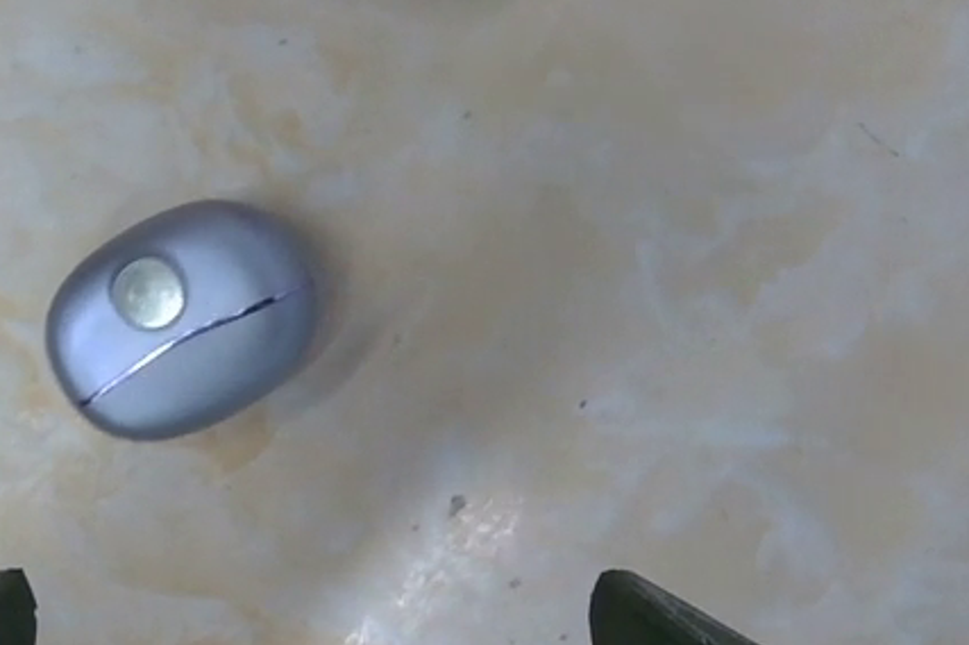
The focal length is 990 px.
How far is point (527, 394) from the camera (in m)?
0.24
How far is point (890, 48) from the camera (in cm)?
21.9
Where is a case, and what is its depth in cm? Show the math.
Pixel: (184, 321)
Edge pixels: (62, 385), (311, 250)
Span in pixels = sqrt((311 - 62)**2 + (385 - 250)**2) = 283 px
Physical span ~ 6.4 cm
Depth = focal length * physical span / span in pixels = 990 * 6.4 / 283 = 22.4 cm
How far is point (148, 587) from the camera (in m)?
0.26
